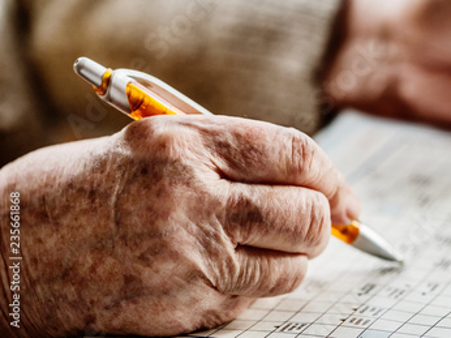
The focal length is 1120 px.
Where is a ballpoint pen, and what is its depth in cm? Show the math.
Position in the image: (175, 102)
Opposite edges: (81, 58), (402, 261)
Size in pixels = sqrt((402 - 81)^2 + (261 - 58)^2) = 380 px
Physical size ≈ 12.8 cm
Depth = focal length * physical size / size in pixels = 1120 * 12.8 / 380 = 37.7 cm
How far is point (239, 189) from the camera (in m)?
0.362
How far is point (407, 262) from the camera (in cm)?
41.9
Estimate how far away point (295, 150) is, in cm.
37.0
